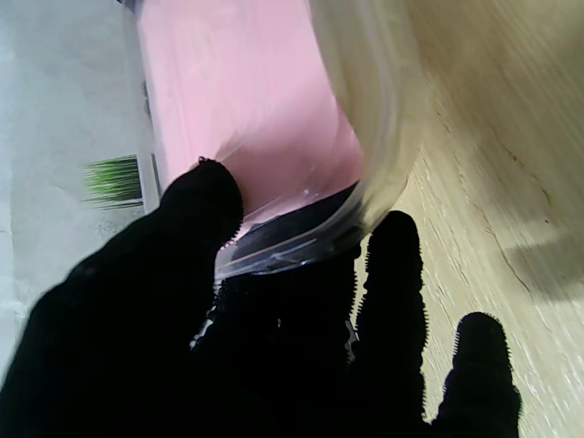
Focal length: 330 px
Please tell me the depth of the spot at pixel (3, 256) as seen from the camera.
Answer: 18.0 inches
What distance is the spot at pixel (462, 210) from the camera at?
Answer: 7.2 inches
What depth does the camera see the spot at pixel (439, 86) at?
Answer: 6.7 inches
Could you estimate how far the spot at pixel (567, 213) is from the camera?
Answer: 5.2 inches
